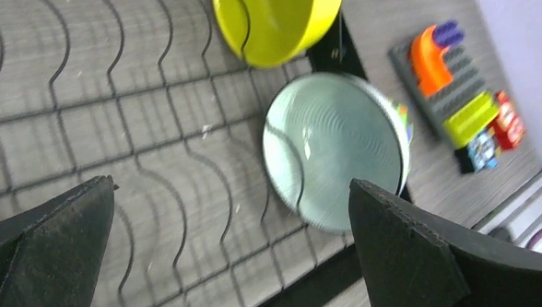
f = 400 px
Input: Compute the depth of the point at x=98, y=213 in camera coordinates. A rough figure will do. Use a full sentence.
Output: The point at x=98, y=213 appears at a camera distance of 13 centimetres.
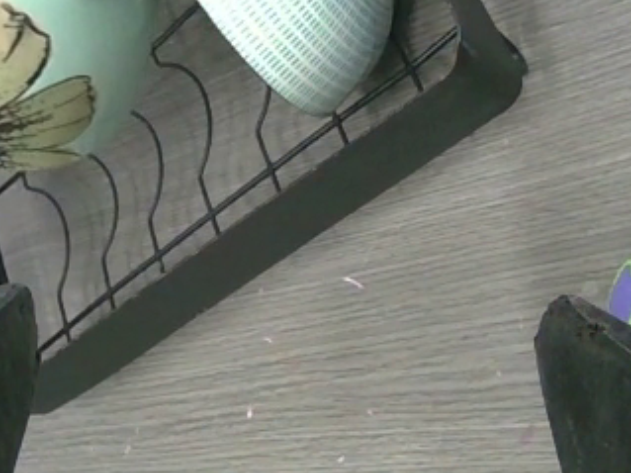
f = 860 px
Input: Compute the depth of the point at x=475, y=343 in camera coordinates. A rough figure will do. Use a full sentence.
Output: The point at x=475, y=343 appears at a camera distance of 32 centimetres.
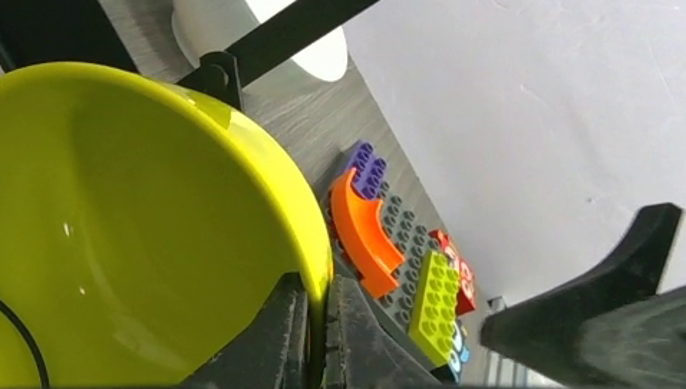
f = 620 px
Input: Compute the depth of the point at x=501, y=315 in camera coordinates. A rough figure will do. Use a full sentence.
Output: The point at x=501, y=315 appears at a camera distance of 27 centimetres.
